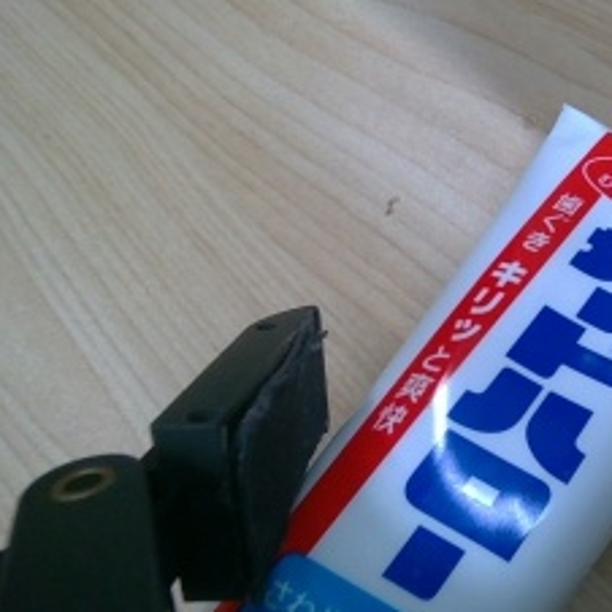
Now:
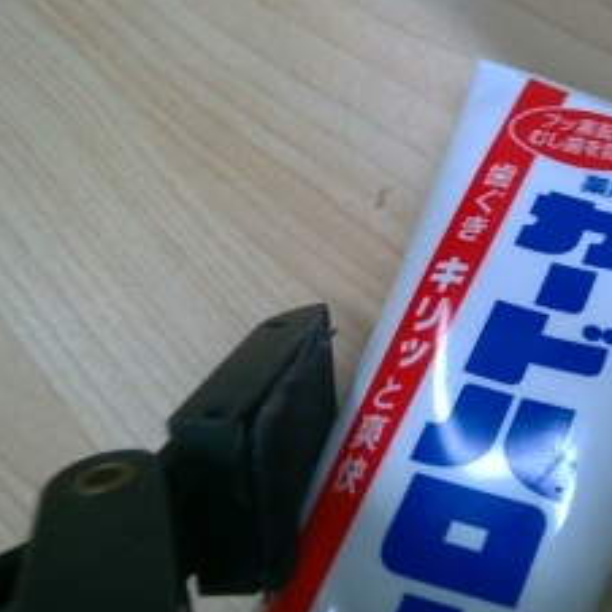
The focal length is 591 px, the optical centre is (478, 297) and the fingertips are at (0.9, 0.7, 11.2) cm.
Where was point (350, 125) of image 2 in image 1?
[364, 146]
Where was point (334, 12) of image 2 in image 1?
[353, 53]
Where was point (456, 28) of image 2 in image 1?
[457, 68]
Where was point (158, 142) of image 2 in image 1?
[196, 157]
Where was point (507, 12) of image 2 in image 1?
[502, 55]
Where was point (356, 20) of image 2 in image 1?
[371, 60]
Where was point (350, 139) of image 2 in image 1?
[364, 157]
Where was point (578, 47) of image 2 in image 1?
[562, 85]
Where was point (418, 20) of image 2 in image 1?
[426, 60]
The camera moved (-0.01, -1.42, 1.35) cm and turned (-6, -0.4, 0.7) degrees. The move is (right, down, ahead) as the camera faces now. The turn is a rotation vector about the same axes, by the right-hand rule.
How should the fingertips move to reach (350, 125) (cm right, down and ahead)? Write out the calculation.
Match in image 1: (364, 146)
Lens distortion: small
Without the rotation = (364, 146) rotated by (6, 0.4, -0.7) degrees = (362, 80)
Parallax in y = 80 - 125 = -45 px
Pixels from centre = 80 - 297 = -217 px
Depth = (focal length * move down - pixels from centre * move ahead) / parallax = (591 * (-1.42) - (-217) * 1.35) / (-45) = (-839.22 - (-292.95)) / (-45) = -546.27 / (-45) = 12.1 cm
Right of the camera = (x - centre x) * depth / focal length = (350 - 478) * 12.1 / 591 = -2.6 cm
Down from the camera = (y - centre y) * depth / focal length = (125 - 297) * 12.1 / 591 = -3.5 cm
From the fingertips = (right, down, depth) - fingertips = (-2.6, -3.5, 12.1) - (0.9, 0.7, 11.2) = (-3.5, -4.2, 0.9) cm
Would closing now pinch that exact spot? no
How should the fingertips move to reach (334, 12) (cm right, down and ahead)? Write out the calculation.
Match in image 1: (353, 53)
Lens distortion: small
Without the rotation = (353, 53) rotated by (6, 0.4, -0.7) degrees = (348, -21)
Parallax in y = -21 - 12 = -33 px
Pixels from centre = -21 - 297 = -318 px
Depth = (focal length * move down - pixels from centre * move ahead) / parallax = (591 * (-1.42) - (-318) * 1.35) / (-33) = (-839.22 - (-429.3)) / (-33) = -409.92 / (-33) = 12.4 cm
Right of the camera = (x - centre x) * depth / focal length = (334 - 478) * 12.4 / 591 = -3.0 cm
Down from the camera = (y - centre y) * depth / focal length = (12 - 297) * 12.4 / 591 = -6.0 cm
From the fingertips = (right, down, depth) - fingertips = (-3.0, -6.0, 12.4) - (0.9, 0.7, 11.2) = (-3.9, -6.7, 1.2) cm
Would closing now pinch that exact spot? no
